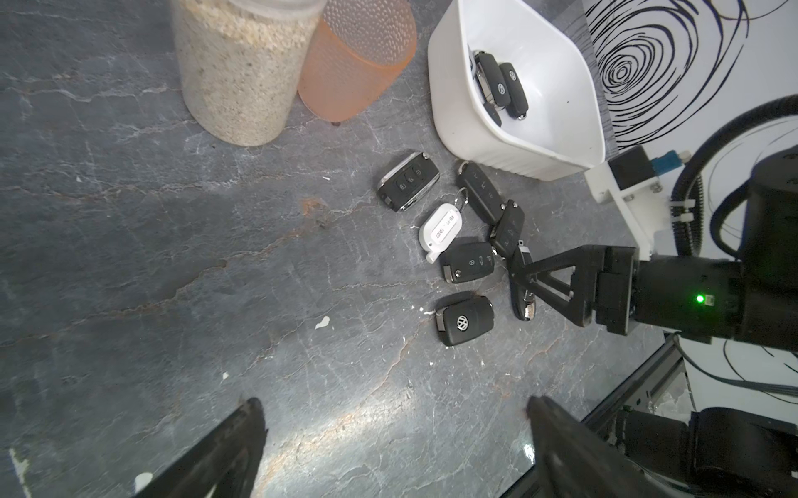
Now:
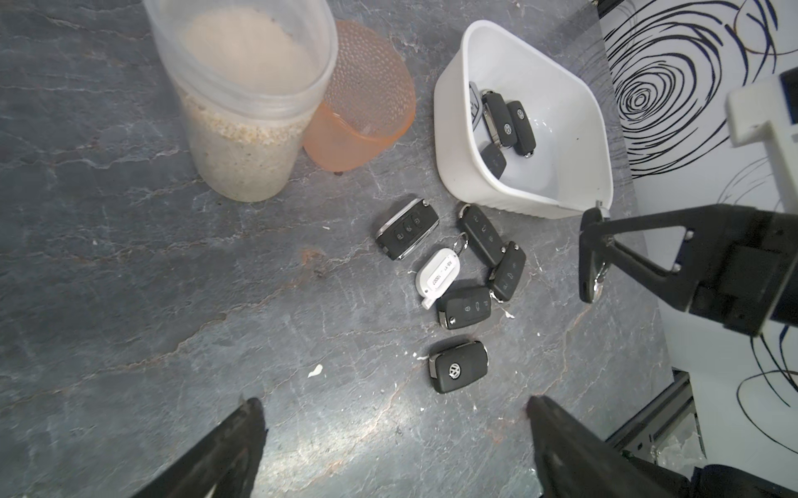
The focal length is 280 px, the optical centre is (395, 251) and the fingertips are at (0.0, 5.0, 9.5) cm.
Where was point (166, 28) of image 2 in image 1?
out of view
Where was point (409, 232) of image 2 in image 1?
[411, 182]
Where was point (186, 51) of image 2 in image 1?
out of view
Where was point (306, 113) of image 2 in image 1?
[313, 8]
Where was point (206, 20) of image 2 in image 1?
out of view
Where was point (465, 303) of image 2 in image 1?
[469, 257]
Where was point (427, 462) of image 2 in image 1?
[439, 417]
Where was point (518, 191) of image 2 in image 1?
[520, 140]
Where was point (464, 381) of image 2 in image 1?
[471, 334]
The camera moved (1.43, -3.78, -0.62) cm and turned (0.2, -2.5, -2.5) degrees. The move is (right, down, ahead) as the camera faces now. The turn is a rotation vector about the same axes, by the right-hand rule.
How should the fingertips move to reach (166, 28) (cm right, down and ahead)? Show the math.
In image 1: out of view, so can't triangulate
Depth by eye ≈ 8.8 cm
Right of the camera ≈ -7.3 cm
Down from the camera ≈ -6.7 cm
Offset = (right, down, depth) - fingertips = (-7.3, -6.7, 8.8) - (0.0, 5.0, 9.5) = (-7.3, -11.7, -0.7) cm
If I closed now, would that point be between the fingertips? no
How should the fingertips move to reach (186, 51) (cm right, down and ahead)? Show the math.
In image 1: out of view, so can't triangulate
Depth by eye ≈ 9.0 cm
Right of the camera ≈ -6.8 cm
Down from the camera ≈ -6.1 cm
Offset = (right, down, depth) - fingertips = (-6.8, -6.1, 9.0) - (0.0, 5.0, 9.5) = (-6.8, -11.1, -0.5) cm
If I closed now, would that point be between the fingertips? no
